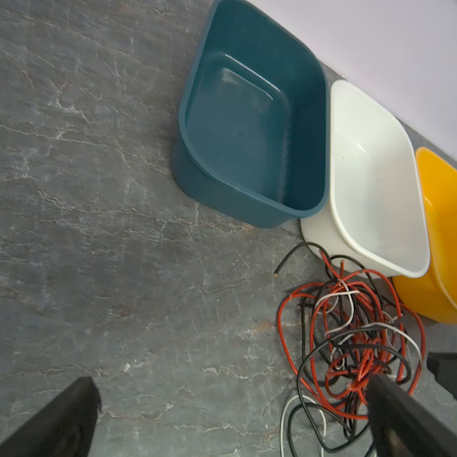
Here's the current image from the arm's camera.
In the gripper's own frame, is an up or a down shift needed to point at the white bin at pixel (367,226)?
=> down
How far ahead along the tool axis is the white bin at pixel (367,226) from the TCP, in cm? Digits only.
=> 30.0
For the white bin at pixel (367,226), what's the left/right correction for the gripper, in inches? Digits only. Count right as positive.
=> 8.3
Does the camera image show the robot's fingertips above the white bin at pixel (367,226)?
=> no
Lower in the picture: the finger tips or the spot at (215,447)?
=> the spot at (215,447)
